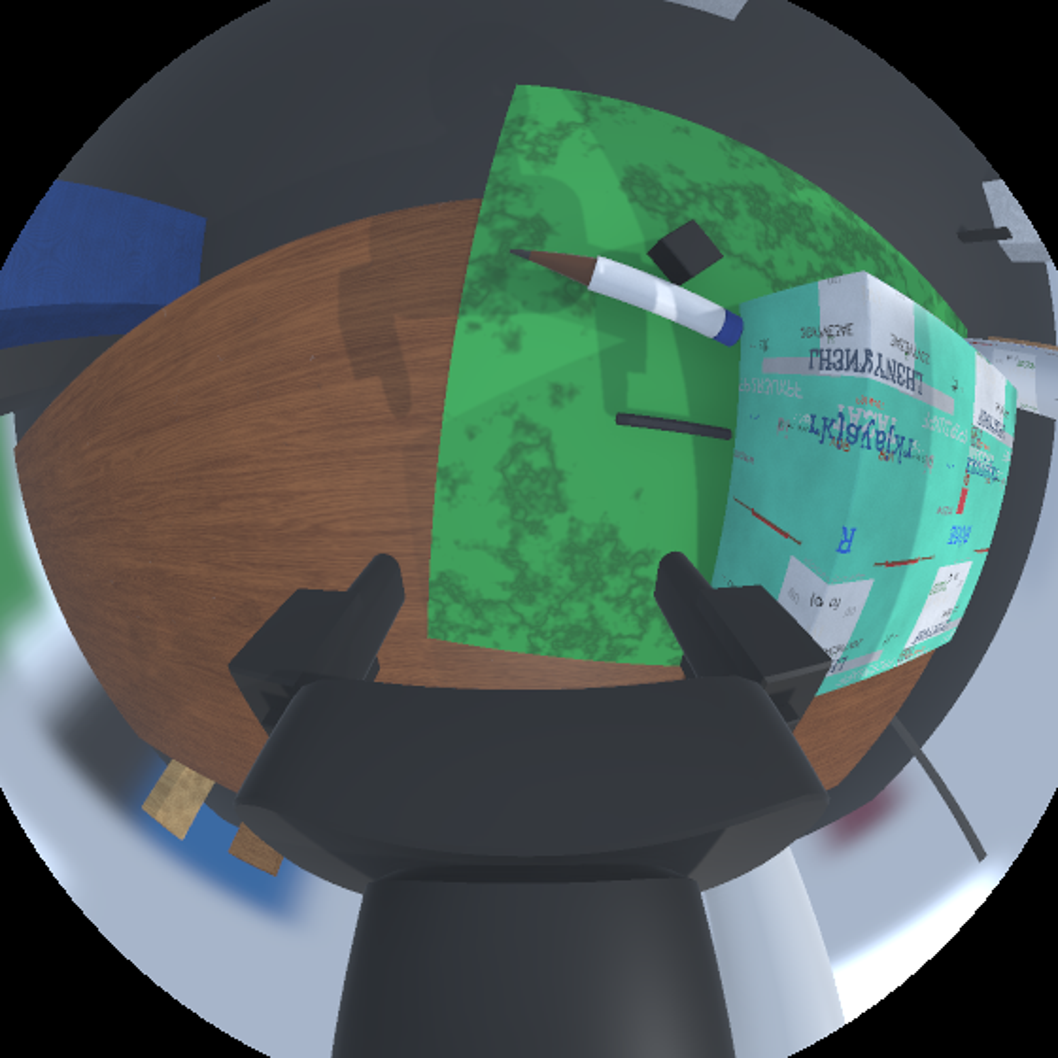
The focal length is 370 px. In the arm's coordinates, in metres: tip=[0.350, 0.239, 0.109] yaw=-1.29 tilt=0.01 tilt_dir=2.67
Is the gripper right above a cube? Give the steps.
Cube: at (684, 254)
Going straight down, the gripper lands at: (530, 507)
Offset right in the picture ~ 0.074 m
Offset up in the picture ~ 0.138 m
Picture right, in the arm's axes = (cos(yaw), sin(yaw)) = (cos(-1.29), sin(-1.29)) = (0.277, -0.961)
Picture up, in the arm's axes = (-sin(yaw), cos(yaw)) = (0.961, 0.277)
Move = offset right * picture right + offset up * picture up = 0.074 * (0.277, -0.961) + 0.138 * (0.961, 0.277) = (0.153, -0.033) m
New position = tip + move = (0.350, 0.239) + (0.153, -0.033) = (0.503, 0.206) m
Length of the move = sqrt(0.153**2 + (-0.033)**2) = 0.157 m
Lined up (within 0.02 m)? 0.157 >= 0.02, so no
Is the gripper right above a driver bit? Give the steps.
Driver bit: at (673, 426)
Going straight down, the gripper lands at: (530, 507)
Offset right in the picture ~ 0.076 m
Offset up in the picture ~ 0.049 m
Picture right, in the arm's axes = (cos(yaw), sin(yaw)) = (cos(-1.29), sin(-1.29)) = (0.277, -0.961)
Picture up, in the arm's axes = (-sin(yaw), cos(yaw)) = (0.961, 0.277)
Move = offset right * picture right + offset up * picture up = 0.076 * (0.277, -0.961) + 0.049 * (0.961, 0.277) = (0.068, -0.059) m
New position = tip + move = (0.350, 0.239) + (0.068, -0.059) = (0.418, 0.180) m
Length of the move = sqrt(0.068**2 + (-0.059)**2) = 0.090 m
Lined up (within 0.02 m)? 0.090 >= 0.02, so no
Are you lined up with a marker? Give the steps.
Marker: at (643, 291)
Going straight down, the gripper lands at: (530, 507)
Offset right in the picture ~ 0.054 m
Offset up in the picture ~ 0.116 m
Picture right, in the arm's axes = (cos(yaw), sin(yaw)) = (cos(-1.29), sin(-1.29)) = (0.277, -0.961)
Picture up, in the arm's axes = (-sin(yaw), cos(yaw)) = (0.961, 0.277)
Move = offset right * picture right + offset up * picture up = 0.054 * (0.277, -0.961) + 0.116 * (0.961, 0.277) = (0.126, -0.020) m
New position = tip + move = (0.350, 0.239) + (0.126, -0.020) = (0.476, 0.219) m
Length of the move = sqrt(0.126**2 + (-0.020)**2) = 0.128 m
Lined up (within 0.02 m)? 0.128 >= 0.02, so no
